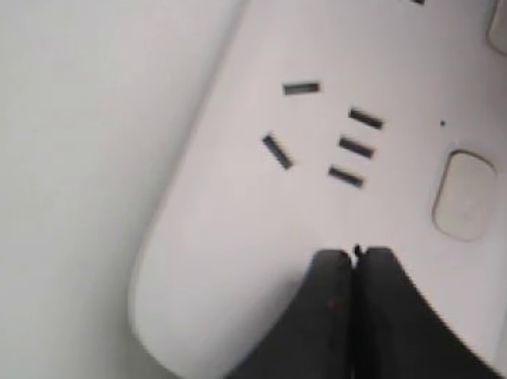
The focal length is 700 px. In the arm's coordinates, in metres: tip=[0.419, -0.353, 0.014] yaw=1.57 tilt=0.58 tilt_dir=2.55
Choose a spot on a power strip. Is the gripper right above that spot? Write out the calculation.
Power strip: at (227, 217)
Going straight down, the gripper lands at: (293, 305)
Error right in the image ≈ -0.019 m
Error up in the image ≈ 0.019 m
Image right, in the arm's axes = (cos(yaw), sin(yaw)) = (cos(1.57), sin(1.57)) = (0.001, 1.000)
Image up, in the arm's axes = (-sin(yaw), cos(yaw)) = (-1.000, 0.001)
Move = error right * image right + error up * image up = -0.019 * (0.001, 1.000) + 0.019 * (-1.000, 0.001) = (-0.019, -0.019) m
Goal = tip + move = (0.419, -0.353) + (-0.019, -0.019) = (0.400, -0.372) m
Distance to move = sqrt((-0.019)^2 + (-0.019)^2) = 0.027 m
Lined up (within 0.02 m)? 0.027 >= 0.02, so no
